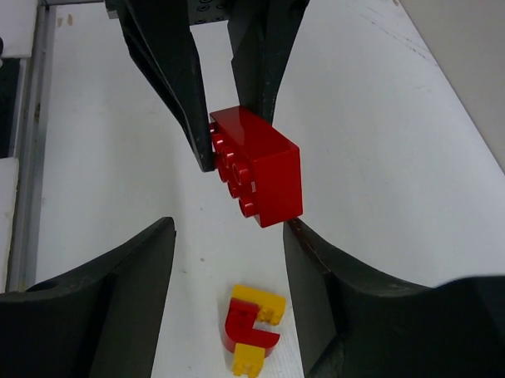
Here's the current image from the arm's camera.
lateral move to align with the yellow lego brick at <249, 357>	Right: 14 mm
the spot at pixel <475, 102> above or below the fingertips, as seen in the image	Above
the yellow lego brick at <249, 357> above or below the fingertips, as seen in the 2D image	Below
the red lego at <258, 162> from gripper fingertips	40 mm
